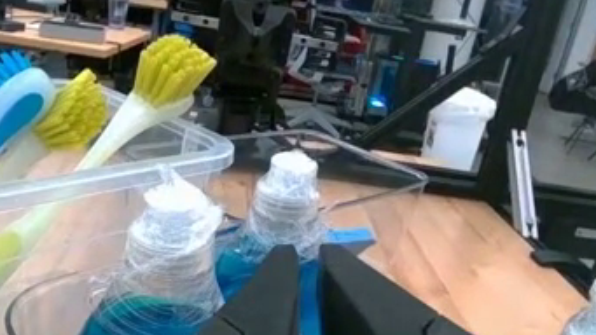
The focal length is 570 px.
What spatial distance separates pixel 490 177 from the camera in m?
0.81

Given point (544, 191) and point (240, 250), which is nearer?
point (240, 250)

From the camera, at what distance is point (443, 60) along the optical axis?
4312 millimetres

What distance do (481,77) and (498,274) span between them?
326 mm

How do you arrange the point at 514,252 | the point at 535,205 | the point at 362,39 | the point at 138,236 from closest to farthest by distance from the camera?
the point at 138,236 < the point at 514,252 < the point at 535,205 < the point at 362,39

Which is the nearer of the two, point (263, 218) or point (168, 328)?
point (168, 328)

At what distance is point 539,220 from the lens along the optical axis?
817mm

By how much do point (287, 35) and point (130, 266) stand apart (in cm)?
41.6

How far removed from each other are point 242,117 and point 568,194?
49.5 centimetres

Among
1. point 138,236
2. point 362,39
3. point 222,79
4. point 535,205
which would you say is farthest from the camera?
point 362,39

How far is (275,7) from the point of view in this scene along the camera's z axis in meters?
0.56

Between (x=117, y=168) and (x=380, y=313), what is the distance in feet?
0.69

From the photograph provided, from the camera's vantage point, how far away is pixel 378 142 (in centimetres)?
77.1

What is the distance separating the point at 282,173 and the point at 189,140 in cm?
11.3

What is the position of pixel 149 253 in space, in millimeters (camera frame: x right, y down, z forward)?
(-51, 29, 189)

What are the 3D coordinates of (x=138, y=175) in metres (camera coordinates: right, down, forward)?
(-0.076, 0.004, 0.264)

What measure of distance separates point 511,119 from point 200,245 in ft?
2.20

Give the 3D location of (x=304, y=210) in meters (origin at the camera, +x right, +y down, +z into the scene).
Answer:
(0.003, 0.019, 0.255)

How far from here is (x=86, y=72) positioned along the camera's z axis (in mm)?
389

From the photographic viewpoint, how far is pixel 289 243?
9.94 inches

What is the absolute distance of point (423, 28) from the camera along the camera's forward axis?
4117mm

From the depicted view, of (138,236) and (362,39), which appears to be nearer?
(138,236)

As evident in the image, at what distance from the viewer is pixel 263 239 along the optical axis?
0.26m
